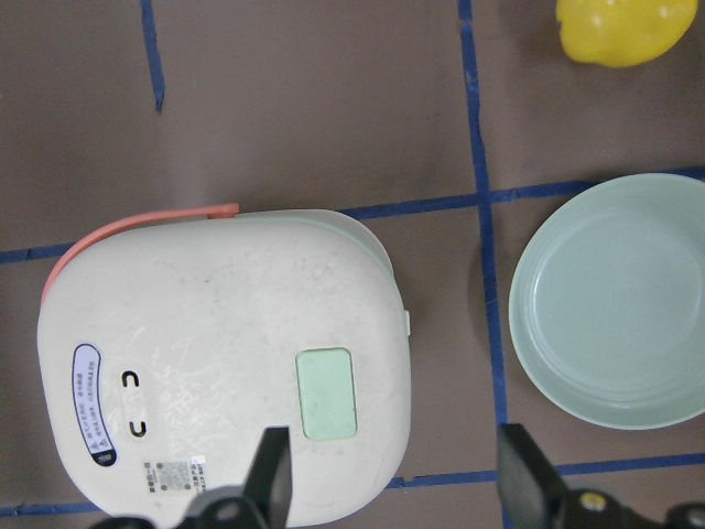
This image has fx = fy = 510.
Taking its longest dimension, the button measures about 0.046 m.
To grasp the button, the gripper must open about 0.026 m.
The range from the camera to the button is 0.241 m.
